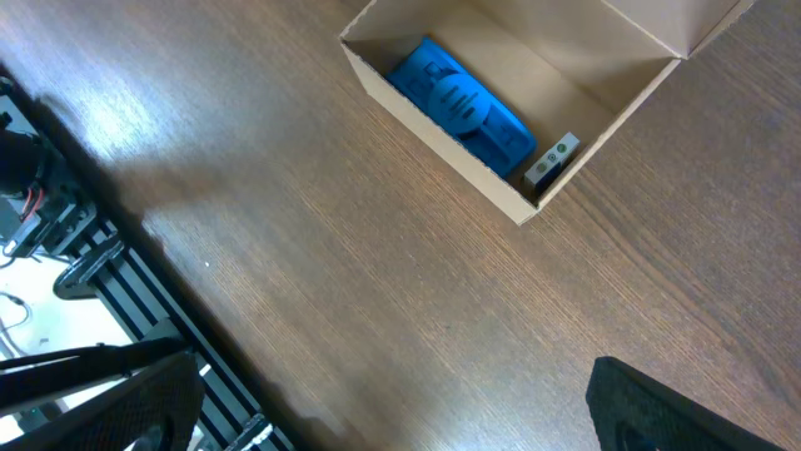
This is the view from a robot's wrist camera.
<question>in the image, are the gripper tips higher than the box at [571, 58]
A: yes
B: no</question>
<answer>B</answer>
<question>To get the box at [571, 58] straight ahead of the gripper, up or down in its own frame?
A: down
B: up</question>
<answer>B</answer>
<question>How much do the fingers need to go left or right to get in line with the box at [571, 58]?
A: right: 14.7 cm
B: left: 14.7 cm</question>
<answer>A</answer>
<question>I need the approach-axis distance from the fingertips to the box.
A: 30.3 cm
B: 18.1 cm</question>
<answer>A</answer>
